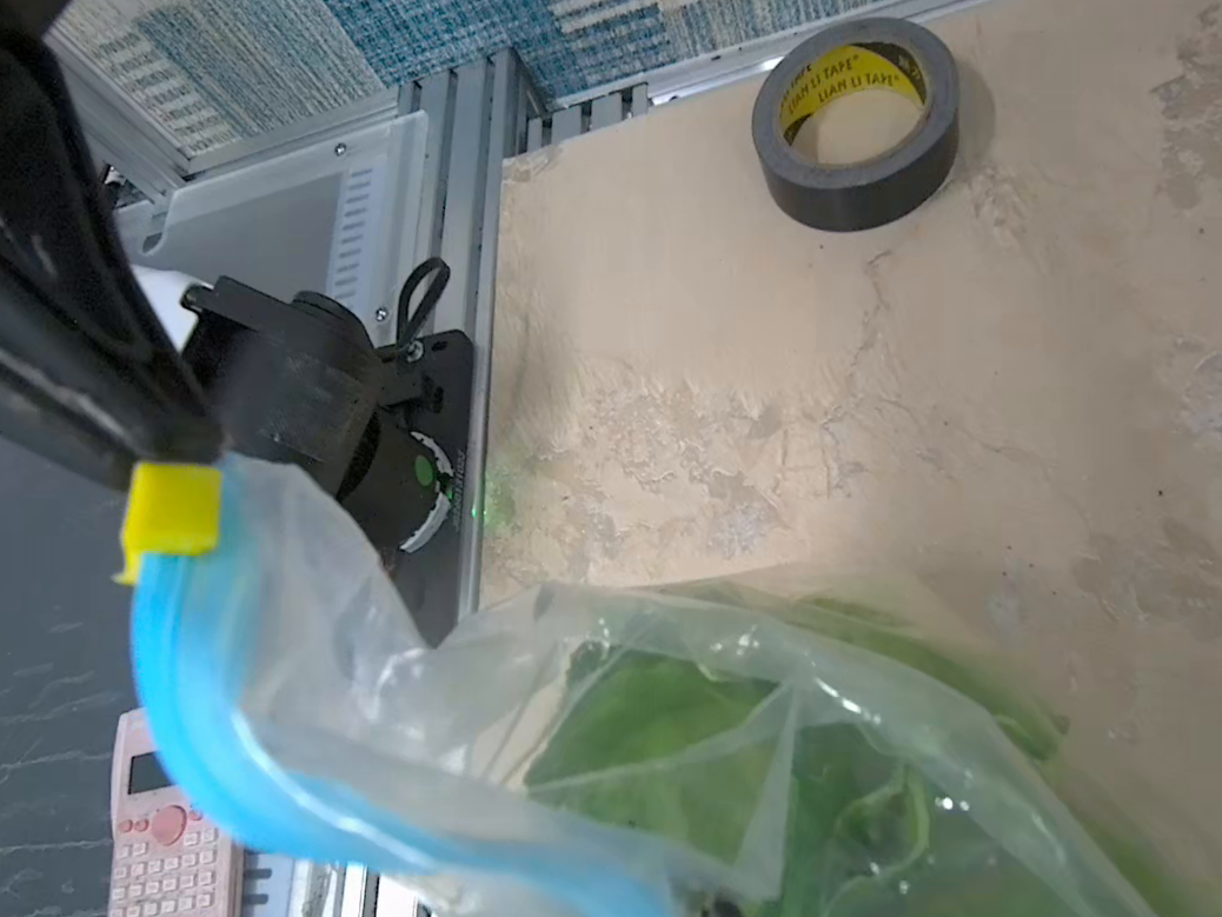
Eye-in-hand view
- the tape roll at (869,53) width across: 4.0 inches
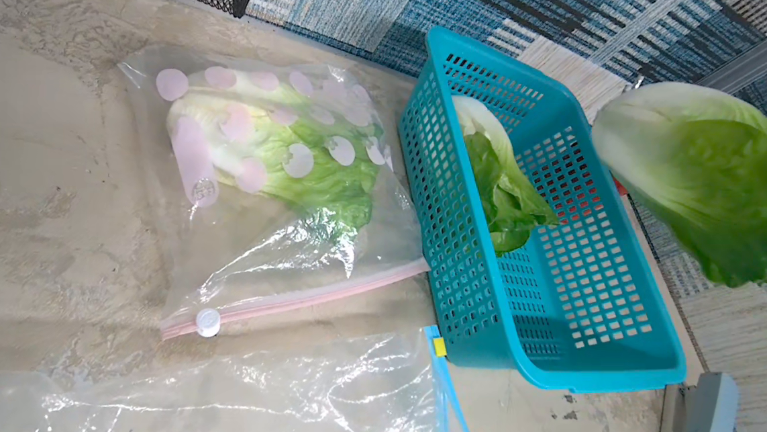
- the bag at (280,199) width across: 7.8 inches
